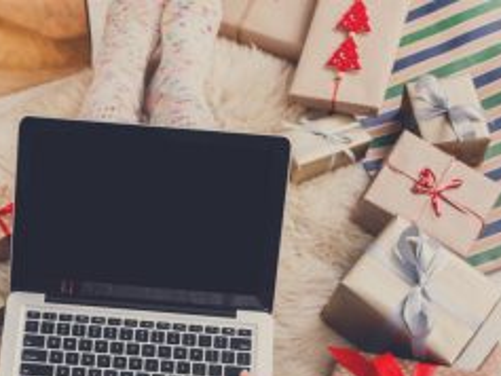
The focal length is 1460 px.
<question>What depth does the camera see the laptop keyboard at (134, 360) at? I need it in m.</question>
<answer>1.76 meters</answer>
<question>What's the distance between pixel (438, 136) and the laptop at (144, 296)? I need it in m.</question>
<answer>0.49 meters</answer>
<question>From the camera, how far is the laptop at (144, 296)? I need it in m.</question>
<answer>1.78 meters</answer>
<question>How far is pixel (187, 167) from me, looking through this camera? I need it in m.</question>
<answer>1.70 meters</answer>
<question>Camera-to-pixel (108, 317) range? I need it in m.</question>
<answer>1.77 meters</answer>
